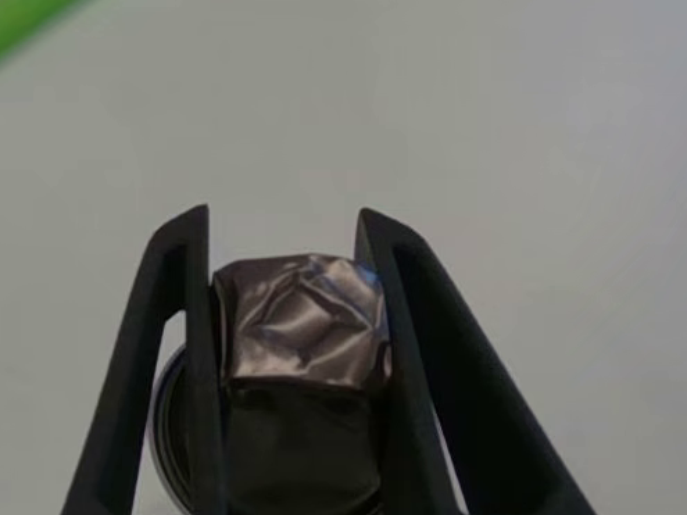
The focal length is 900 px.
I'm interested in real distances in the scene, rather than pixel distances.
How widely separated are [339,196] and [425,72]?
0.05 meters

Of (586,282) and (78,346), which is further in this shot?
(586,282)

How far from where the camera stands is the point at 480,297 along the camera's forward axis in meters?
0.19

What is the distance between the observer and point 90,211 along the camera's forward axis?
0.625ft

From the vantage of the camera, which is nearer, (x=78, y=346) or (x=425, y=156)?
(x=78, y=346)

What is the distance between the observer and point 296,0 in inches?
9.73

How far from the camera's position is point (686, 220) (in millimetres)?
213

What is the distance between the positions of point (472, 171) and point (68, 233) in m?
0.09

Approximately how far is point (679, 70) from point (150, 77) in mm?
137

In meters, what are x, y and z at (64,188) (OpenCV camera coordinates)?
(-0.062, -0.015, 0.194)

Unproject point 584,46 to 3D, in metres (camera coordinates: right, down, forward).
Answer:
(0.063, -0.056, 0.249)

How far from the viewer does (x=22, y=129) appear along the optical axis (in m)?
0.20

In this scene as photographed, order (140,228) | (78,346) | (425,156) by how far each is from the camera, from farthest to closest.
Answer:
1. (425,156)
2. (140,228)
3. (78,346)

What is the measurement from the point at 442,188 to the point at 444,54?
0.05 metres

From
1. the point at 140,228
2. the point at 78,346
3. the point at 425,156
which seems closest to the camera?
the point at 78,346

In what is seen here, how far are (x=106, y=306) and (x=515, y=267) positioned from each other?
0.09 meters

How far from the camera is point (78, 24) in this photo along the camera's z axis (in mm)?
230

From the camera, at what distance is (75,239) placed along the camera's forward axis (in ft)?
0.61

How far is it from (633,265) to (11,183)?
0.14 meters

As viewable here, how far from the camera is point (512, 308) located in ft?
0.62

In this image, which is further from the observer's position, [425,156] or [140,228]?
[425,156]

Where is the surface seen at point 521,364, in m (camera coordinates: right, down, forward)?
(0.034, 0.021, 0.181)

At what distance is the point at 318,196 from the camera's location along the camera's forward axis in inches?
7.97
